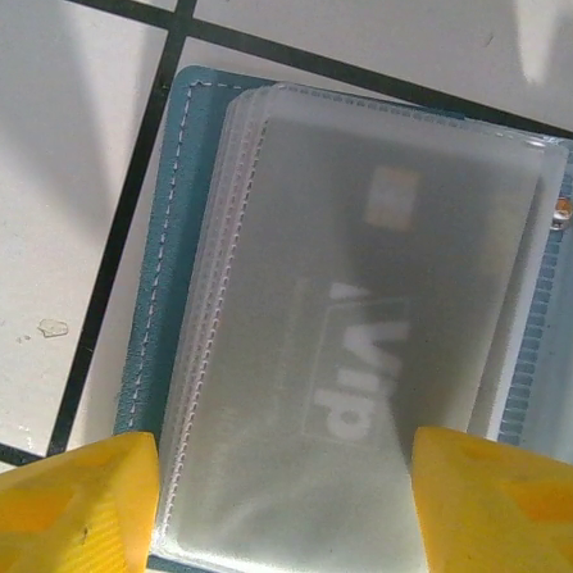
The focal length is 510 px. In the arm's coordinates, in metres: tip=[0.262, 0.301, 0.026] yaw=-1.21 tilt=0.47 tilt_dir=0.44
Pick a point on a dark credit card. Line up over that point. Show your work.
Dark credit card: at (374, 344)
Where the gripper would land: (283, 446)
Error right in the picture ~ 0.018 m
Error up in the picture ~ 0.020 m
Picture right, in the arm's axes = (cos(yaw), sin(yaw)) = (cos(-1.21), sin(-1.21)) = (0.353, -0.936)
Picture up, in the arm's axes = (-sin(yaw), cos(yaw)) = (0.936, 0.353)
Move = error right * picture right + error up * picture up = 0.018 * (0.353, -0.936) + 0.020 * (0.936, 0.353) = (0.025, -0.010) m
New position = tip + move = (0.262, 0.301) + (0.025, -0.010) = (0.287, 0.291) m
Distance to move = sqrt(0.025**2 + (-0.010)**2) = 0.027 m
Already lined up (within 0.02 m)? 0.027 >= 0.02, so no
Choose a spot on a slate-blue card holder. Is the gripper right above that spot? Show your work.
Slate-blue card holder: at (166, 253)
Where the gripper would land: (283, 446)
Error right in the picture ~ -0.024 m
Error up in the picture ~ 0.039 m
Picture right, in the arm's axes = (cos(yaw), sin(yaw)) = (cos(-1.21), sin(-1.21)) = (0.353, -0.936)
Picture up, in the arm's axes = (-sin(yaw), cos(yaw)) = (0.936, 0.353)
Move = error right * picture right + error up * picture up = -0.024 * (0.353, -0.936) + 0.039 * (0.936, 0.353) = (0.028, 0.036) m
New position = tip + move = (0.262, 0.301) + (0.028, 0.036) = (0.290, 0.337) m
Distance to move = sqrt(0.028**2 + 0.036**2) = 0.046 m
Lined up (within 0.02 m)? 0.046 >= 0.02, so no
